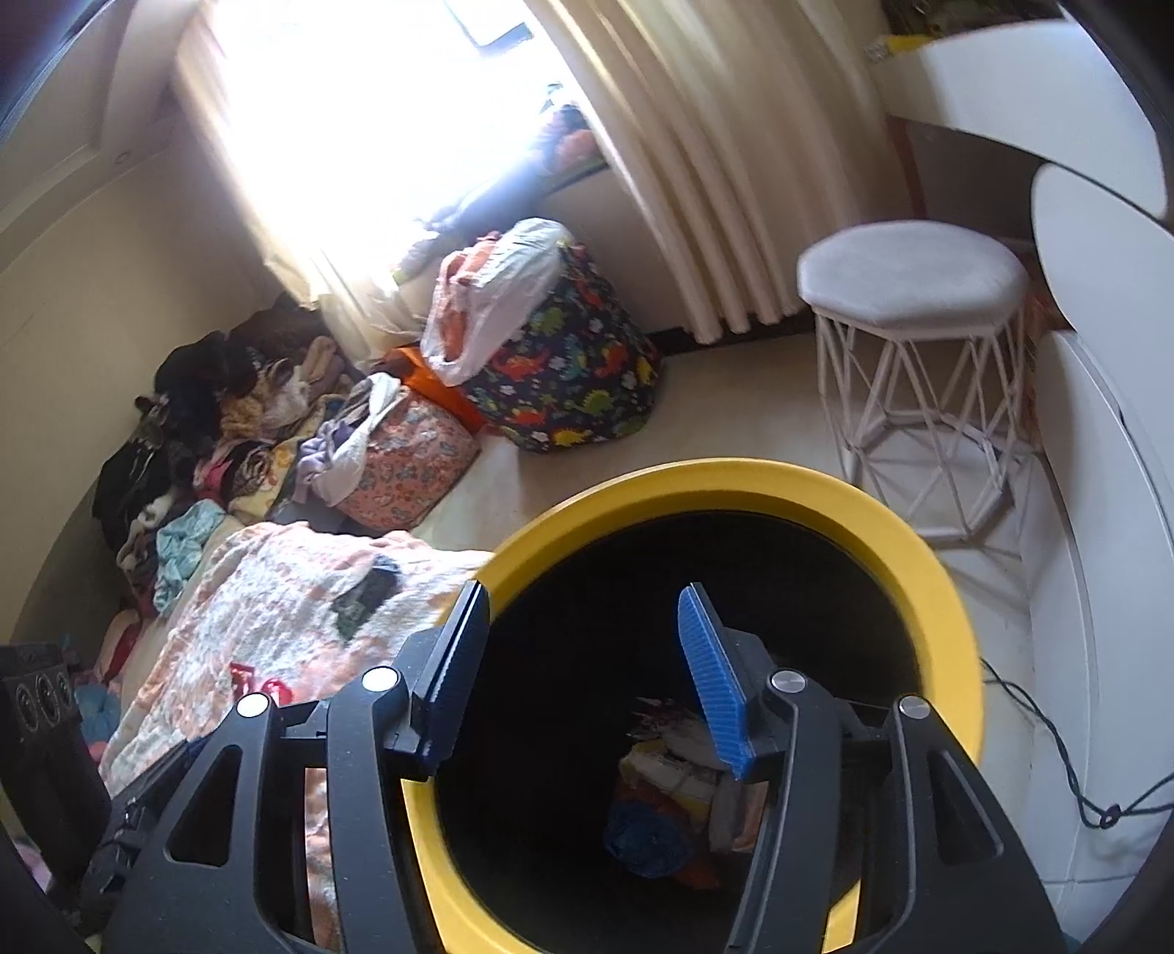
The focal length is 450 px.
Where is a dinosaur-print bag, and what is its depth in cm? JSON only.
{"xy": [577, 376], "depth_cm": 109.0}
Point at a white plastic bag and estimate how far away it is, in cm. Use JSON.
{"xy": [519, 273], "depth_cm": 94.6}
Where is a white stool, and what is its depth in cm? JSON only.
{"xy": [902, 282], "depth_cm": 39.9}
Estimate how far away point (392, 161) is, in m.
1.409
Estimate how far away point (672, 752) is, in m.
0.297
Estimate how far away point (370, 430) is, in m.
1.320
